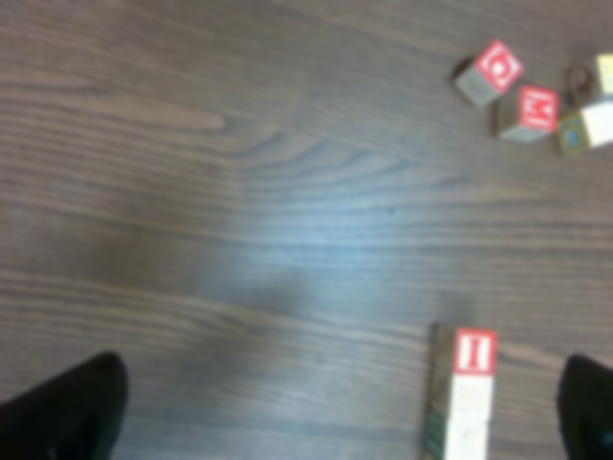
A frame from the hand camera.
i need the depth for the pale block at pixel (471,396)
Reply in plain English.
26.8 cm from the camera.
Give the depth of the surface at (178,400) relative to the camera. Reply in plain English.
The surface at (178,400) sits about 26.8 cm away.
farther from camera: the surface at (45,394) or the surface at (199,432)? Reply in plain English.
It would be the surface at (199,432).
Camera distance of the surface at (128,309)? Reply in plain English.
That's 26.7 cm.
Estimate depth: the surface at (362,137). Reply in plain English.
Looks like 29.9 cm.
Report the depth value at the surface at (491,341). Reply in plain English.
It's roughly 27.2 cm from the lens.
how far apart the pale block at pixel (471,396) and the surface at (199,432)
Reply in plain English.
My estimate is 17.9 cm.
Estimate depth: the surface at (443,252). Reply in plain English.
Somewhere near 30.3 cm.
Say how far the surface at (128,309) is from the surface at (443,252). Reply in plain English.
That's roughly 21.9 cm.
